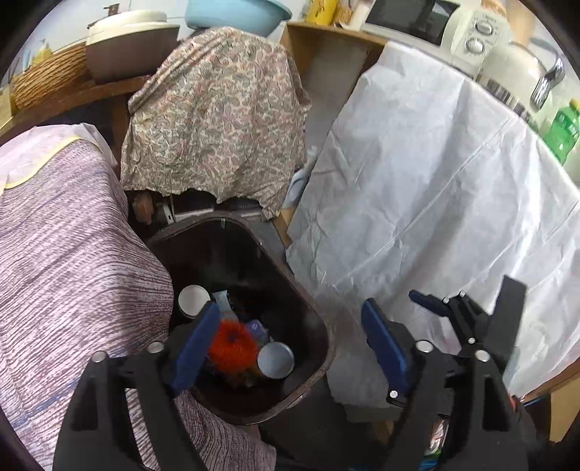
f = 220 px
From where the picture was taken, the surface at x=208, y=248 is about 38.0 cm away.
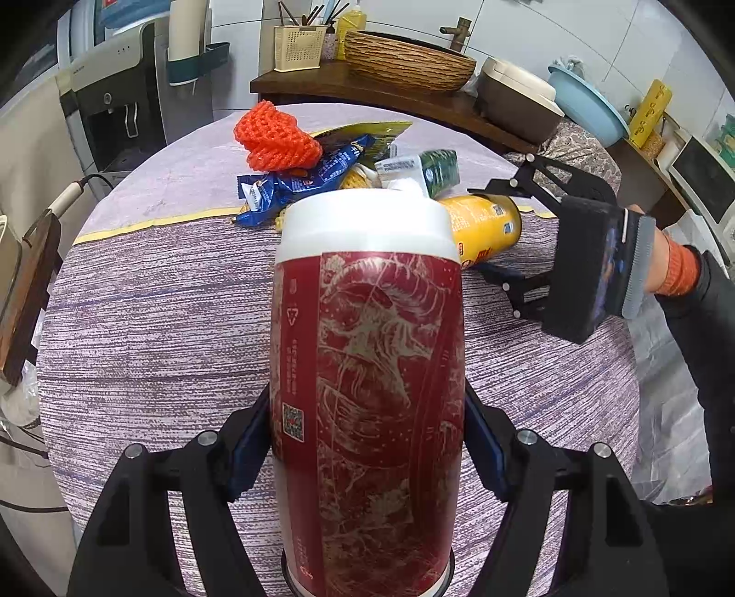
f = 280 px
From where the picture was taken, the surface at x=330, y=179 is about 22.2 cm away.
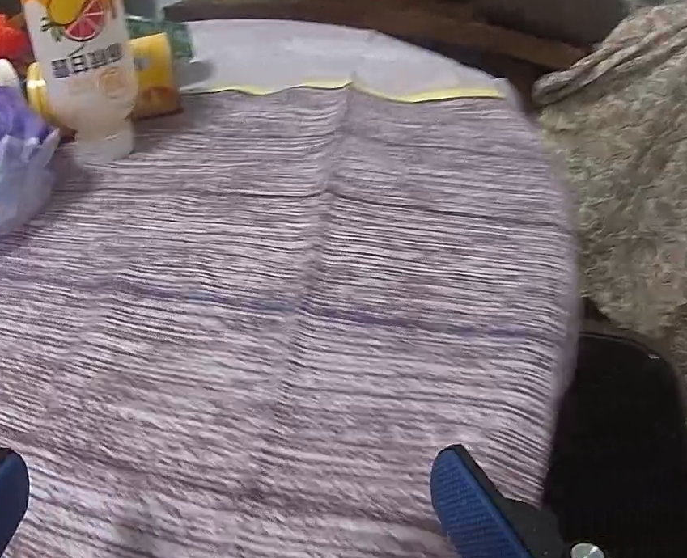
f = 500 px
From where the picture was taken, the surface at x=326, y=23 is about 72.7 cm away.
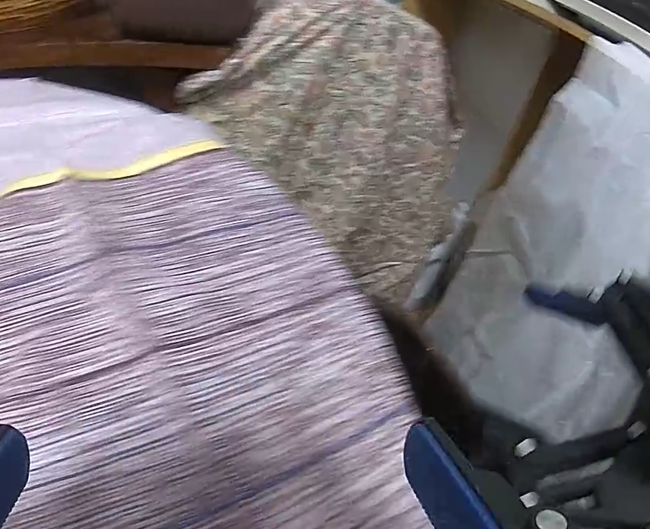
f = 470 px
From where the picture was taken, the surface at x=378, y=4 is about 64.7 cm away.
